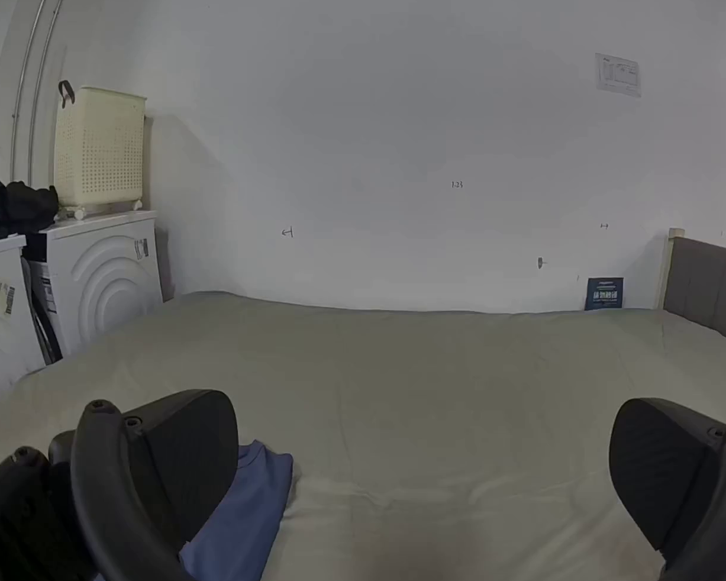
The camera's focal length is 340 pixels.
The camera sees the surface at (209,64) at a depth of 112 centimeters.
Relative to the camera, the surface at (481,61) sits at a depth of 96 centimeters.
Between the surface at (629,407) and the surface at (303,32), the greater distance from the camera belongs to the surface at (303,32).
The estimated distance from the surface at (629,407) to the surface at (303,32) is 143 centimeters.
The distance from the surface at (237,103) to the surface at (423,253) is 95 centimeters.
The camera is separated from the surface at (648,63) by 79 centimeters.
